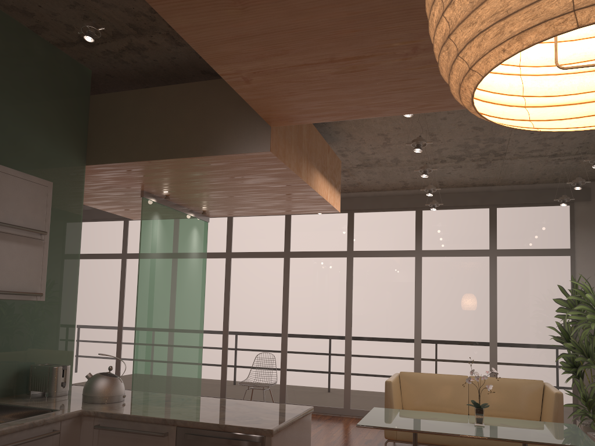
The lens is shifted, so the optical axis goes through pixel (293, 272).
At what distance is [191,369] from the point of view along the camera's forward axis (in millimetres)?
5711

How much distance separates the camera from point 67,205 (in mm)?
3867

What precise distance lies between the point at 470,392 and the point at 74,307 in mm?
4415

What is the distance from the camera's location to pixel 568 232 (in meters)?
6.92

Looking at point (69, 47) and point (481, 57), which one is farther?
point (69, 47)

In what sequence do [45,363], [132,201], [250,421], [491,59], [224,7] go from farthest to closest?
[132,201], [45,363], [250,421], [224,7], [491,59]

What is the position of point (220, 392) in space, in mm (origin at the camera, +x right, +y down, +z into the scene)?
(-1187, 1945, 8302)

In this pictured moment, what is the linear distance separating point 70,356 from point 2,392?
0.63 meters

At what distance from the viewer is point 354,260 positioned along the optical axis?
781 cm

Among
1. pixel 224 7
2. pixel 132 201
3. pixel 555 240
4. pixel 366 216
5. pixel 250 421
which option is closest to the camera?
pixel 224 7

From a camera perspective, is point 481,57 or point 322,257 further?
point 322,257

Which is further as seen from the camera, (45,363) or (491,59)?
(45,363)

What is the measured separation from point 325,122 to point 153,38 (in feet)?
6.47

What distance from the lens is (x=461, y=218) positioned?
24.2ft

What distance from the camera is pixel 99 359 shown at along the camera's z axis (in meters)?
9.10

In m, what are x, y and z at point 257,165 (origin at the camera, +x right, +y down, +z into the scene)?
(-0.28, -0.82, 3.91)

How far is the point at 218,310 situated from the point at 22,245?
551 cm

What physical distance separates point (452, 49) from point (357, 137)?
5047mm

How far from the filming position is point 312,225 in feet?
26.5

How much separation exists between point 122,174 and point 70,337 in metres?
1.40

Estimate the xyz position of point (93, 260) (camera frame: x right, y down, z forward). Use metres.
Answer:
(-3.63, -0.22, 9.31)

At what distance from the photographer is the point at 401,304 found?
7532 mm

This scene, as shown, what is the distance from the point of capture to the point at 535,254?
702 centimetres
